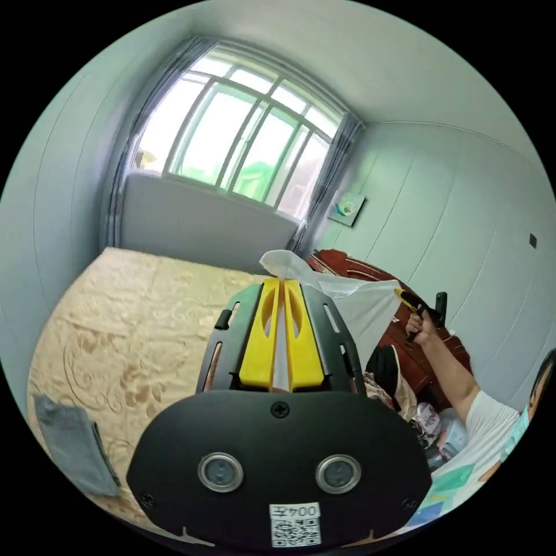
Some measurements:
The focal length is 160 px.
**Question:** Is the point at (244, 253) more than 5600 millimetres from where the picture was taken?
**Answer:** no

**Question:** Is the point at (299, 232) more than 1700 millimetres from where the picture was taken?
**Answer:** yes

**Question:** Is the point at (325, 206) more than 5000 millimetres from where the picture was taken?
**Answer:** no

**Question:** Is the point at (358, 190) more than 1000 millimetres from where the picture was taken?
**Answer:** yes

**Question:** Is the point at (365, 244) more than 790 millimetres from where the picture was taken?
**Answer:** yes

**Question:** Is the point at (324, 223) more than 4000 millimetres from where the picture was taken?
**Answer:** no

